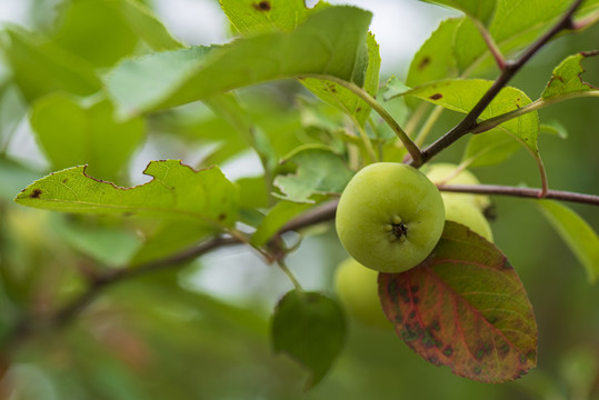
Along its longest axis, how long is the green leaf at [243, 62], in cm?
~6.3 cm
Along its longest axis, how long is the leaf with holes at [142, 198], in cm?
~7.0 cm
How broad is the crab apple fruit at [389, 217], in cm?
~3.1 cm
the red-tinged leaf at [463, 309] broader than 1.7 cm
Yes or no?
Yes
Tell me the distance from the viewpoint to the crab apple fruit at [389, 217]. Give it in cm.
~24.9 cm
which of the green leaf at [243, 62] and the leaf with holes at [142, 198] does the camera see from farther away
The leaf with holes
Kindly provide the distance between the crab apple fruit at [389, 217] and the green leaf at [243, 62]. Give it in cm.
~7.0 cm
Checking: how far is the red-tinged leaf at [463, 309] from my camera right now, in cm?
~26.8 cm
